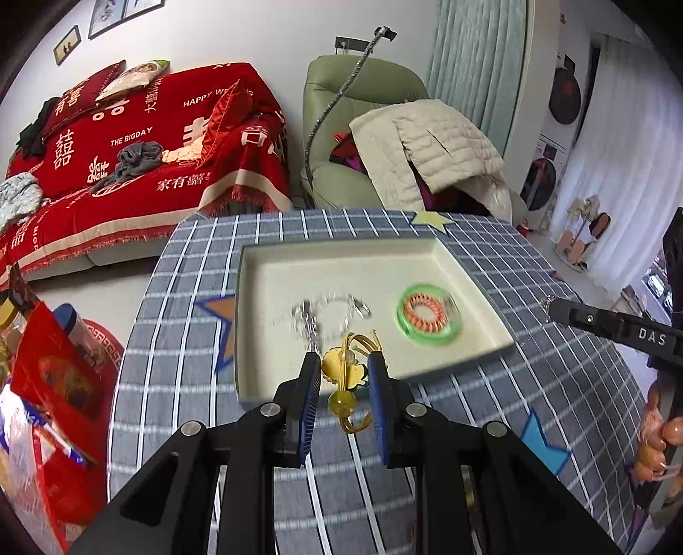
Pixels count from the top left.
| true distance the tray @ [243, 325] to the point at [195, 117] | 143.4 cm. |
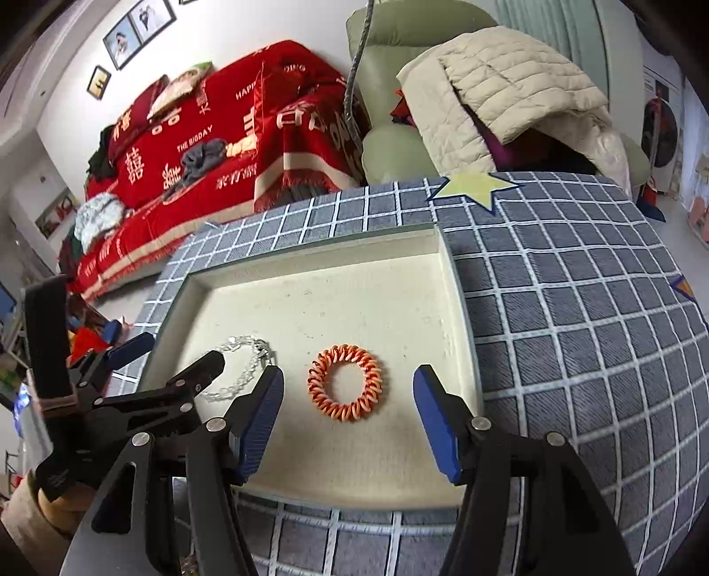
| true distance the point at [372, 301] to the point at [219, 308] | 17.4 cm. |
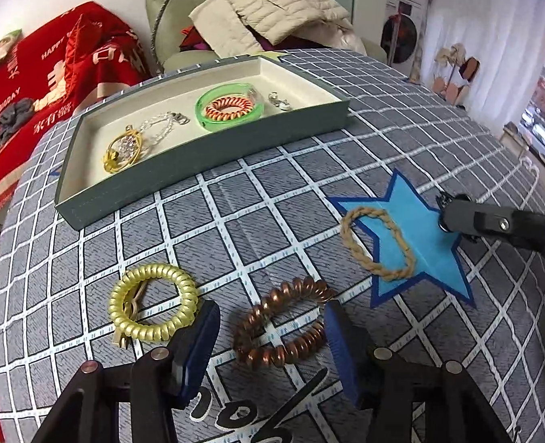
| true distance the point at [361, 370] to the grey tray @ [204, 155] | 18.5 cm. |
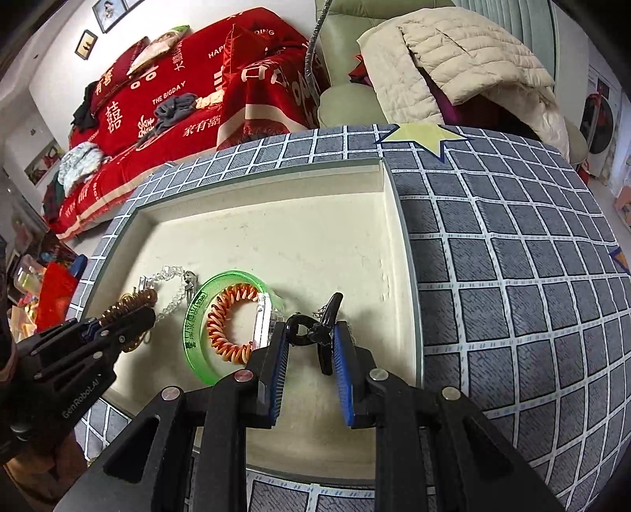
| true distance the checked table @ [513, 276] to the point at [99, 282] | 38.0 cm. |
